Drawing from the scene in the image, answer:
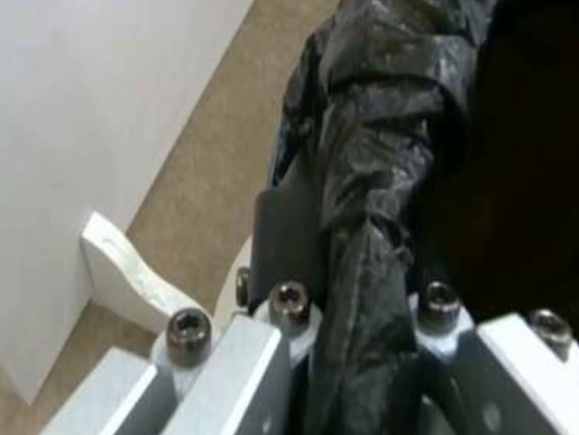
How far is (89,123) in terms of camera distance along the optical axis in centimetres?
41.8

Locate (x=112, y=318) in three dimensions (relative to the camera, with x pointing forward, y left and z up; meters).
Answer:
(0.545, 0.190, -0.080)

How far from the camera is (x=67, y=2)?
339 millimetres

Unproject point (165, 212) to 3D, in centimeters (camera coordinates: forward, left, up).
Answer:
(60.8, 14.8, 0.5)

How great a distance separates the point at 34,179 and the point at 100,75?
0.086 metres

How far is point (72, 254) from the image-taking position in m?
0.463

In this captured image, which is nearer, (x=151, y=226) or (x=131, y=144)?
(x=131, y=144)

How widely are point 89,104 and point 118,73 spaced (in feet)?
0.133

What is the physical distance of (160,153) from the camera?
0.592 metres

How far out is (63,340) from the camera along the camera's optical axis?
0.500 m

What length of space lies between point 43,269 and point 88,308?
0.129 metres

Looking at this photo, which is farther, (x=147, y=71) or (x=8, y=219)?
(x=147, y=71)

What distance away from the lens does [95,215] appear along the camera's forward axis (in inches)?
18.68

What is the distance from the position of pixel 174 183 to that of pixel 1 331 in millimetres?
268

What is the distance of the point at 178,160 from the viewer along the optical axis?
25.24 inches

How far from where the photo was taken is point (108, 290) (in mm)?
517

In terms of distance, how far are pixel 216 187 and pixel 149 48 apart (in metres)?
0.188

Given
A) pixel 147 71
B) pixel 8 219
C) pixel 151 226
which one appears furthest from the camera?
pixel 151 226

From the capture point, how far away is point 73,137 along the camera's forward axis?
0.404 m

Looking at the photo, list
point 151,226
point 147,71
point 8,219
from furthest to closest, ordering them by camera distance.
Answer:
1. point 151,226
2. point 147,71
3. point 8,219

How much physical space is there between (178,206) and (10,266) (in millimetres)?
252

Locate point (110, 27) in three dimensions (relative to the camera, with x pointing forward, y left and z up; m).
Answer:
(0.402, 0.145, 0.116)

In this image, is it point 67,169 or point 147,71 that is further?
point 147,71
